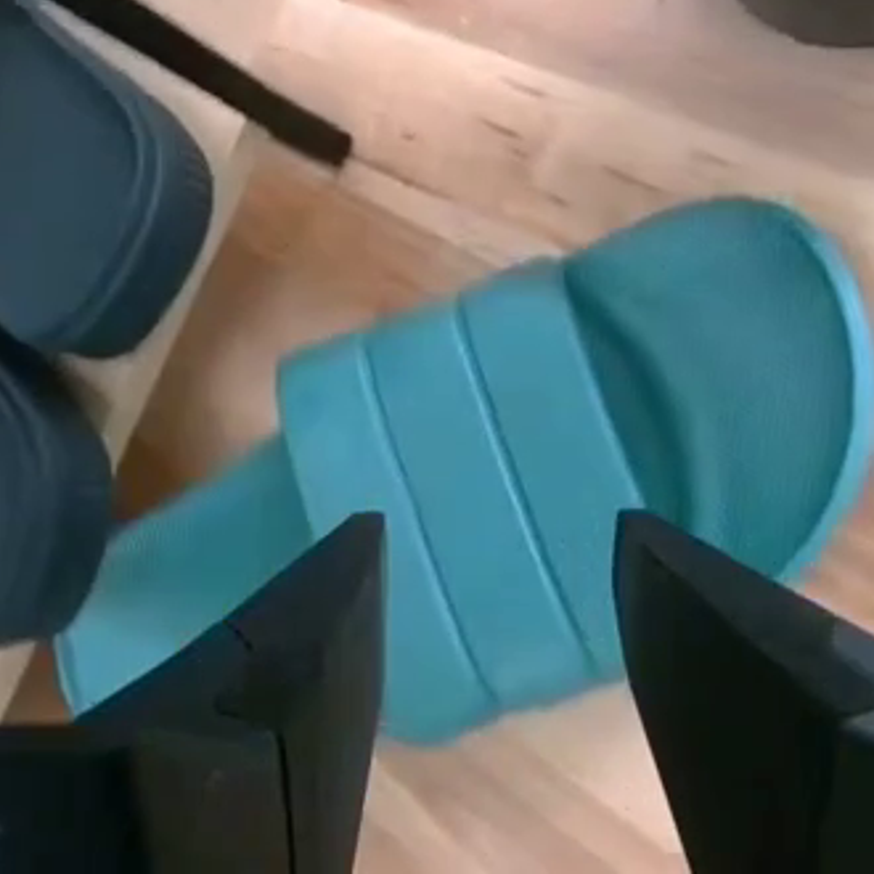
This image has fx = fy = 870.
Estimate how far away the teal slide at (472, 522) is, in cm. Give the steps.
True span ≈ 9.5 cm
Edges: (397, 319), (540, 706)
Span in pixels = √((540 - 397)² + (706 - 319)²) = 413 px
Depth = focal length × true span / span in pixels = 870 × 9.5 / 413 = 20.0 cm
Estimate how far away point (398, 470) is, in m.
0.196
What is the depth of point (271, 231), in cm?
29.3
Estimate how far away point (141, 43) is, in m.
0.204
